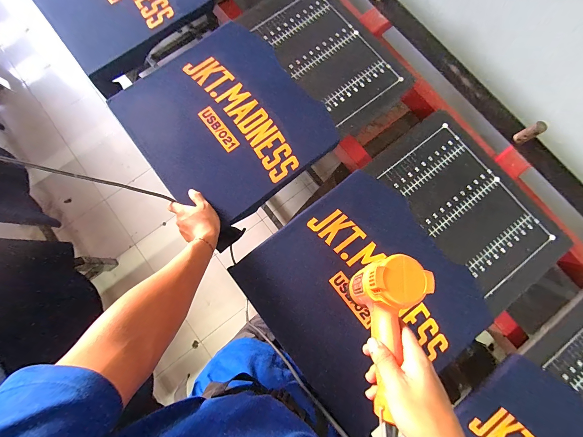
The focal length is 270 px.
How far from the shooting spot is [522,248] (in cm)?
56.4

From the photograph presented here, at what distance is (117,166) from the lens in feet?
4.989

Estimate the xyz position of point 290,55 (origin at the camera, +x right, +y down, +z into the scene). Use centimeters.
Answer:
(-0.2, -38.6, 64.0)

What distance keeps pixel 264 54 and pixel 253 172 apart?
29.4 centimetres

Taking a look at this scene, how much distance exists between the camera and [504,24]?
649mm

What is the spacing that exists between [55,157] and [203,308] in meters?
1.256

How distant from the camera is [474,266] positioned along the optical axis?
21.76 inches

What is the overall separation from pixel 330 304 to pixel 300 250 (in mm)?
122

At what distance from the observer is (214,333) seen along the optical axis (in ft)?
4.408

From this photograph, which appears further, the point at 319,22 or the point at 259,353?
the point at 319,22

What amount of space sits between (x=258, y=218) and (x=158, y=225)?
560 mm

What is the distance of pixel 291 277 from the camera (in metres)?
0.548

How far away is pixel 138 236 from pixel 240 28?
3.941 ft

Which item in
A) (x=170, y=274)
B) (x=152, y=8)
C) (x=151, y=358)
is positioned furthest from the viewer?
(x=152, y=8)

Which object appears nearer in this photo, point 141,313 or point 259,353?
point 141,313

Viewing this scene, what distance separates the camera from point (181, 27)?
68.1 centimetres

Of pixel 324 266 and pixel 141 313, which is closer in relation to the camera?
pixel 141 313

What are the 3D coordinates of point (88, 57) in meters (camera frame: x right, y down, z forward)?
(-0.489, -0.388, 0.635)

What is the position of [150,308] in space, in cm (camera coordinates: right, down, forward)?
(-17.2, 11.1, 31.8)

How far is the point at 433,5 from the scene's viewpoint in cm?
70.1

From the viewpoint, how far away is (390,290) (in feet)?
1.005

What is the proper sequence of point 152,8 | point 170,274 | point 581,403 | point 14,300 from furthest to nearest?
point 14,300 > point 152,8 > point 581,403 > point 170,274

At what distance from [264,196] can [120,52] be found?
513mm
